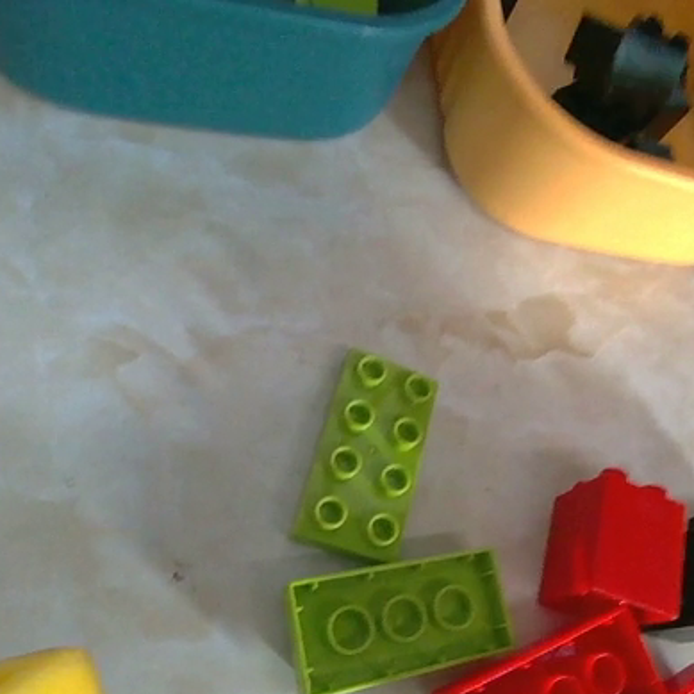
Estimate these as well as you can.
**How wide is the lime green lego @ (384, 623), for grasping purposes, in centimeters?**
3.1

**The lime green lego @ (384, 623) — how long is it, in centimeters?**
6.2

